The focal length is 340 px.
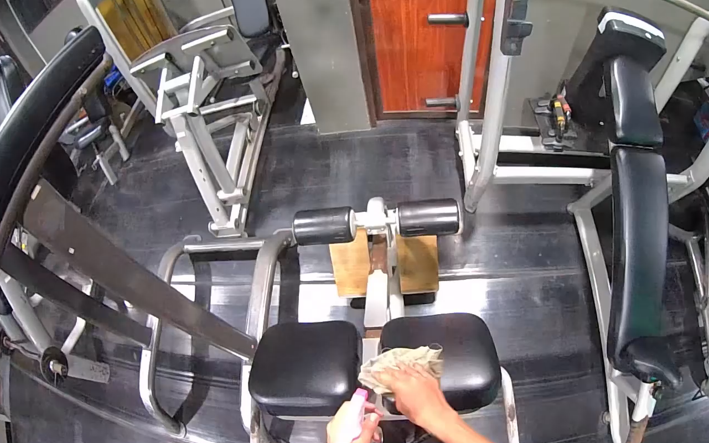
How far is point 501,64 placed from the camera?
83.1 cm

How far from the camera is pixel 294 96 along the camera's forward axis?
221.2cm

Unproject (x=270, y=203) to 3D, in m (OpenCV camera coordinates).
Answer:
(-0.468, -0.105, 1.855)

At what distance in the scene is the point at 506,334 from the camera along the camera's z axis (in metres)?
1.289

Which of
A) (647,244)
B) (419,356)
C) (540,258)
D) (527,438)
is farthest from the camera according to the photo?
(540,258)

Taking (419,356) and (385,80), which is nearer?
(419,356)

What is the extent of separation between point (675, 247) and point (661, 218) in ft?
2.397

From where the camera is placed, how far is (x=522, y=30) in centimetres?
63.9

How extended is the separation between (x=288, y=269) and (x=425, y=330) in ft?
3.416

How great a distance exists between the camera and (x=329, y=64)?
156.5 centimetres

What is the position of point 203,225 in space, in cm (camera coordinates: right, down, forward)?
(-96.4, 1.1, 200.6)

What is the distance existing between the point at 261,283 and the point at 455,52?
1389 millimetres

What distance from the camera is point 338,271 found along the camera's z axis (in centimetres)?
140.9

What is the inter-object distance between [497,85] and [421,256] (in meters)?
0.720

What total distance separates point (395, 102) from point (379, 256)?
107.9 cm

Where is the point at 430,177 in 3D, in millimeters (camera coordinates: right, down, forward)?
(385, -231, 1717)

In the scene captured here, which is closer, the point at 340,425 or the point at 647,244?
the point at 340,425

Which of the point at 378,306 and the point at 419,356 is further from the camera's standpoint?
the point at 378,306

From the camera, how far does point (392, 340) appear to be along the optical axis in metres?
0.681

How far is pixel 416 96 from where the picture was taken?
177.4 centimetres

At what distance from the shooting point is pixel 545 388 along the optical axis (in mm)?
1125

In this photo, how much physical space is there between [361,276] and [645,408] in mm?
1288

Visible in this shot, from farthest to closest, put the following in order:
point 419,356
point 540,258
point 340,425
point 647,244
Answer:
point 540,258
point 647,244
point 419,356
point 340,425
